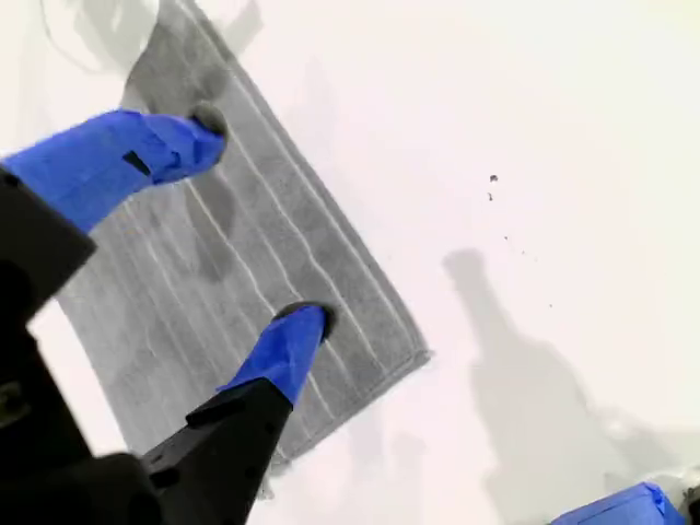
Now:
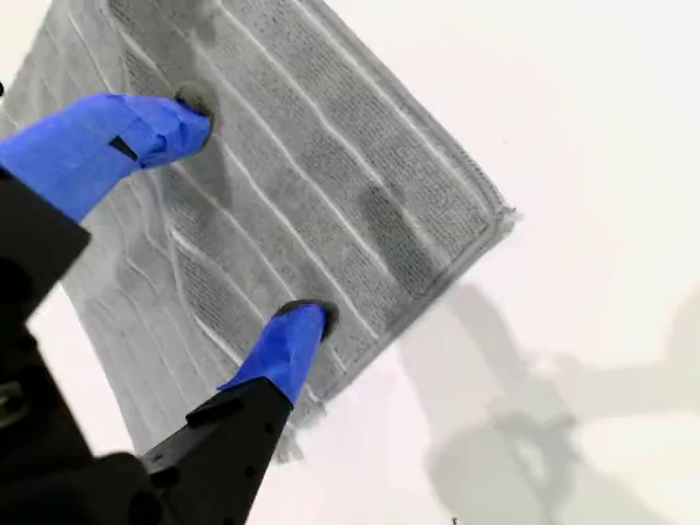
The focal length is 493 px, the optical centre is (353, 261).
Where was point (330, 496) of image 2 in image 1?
out of view
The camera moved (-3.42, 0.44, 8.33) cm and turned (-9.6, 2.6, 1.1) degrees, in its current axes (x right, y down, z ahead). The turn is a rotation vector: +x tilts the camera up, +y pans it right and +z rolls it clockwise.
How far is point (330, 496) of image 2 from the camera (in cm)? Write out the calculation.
In image 1: out of view, so can't triangulate
Depth by eye ≈ 21.4 cm
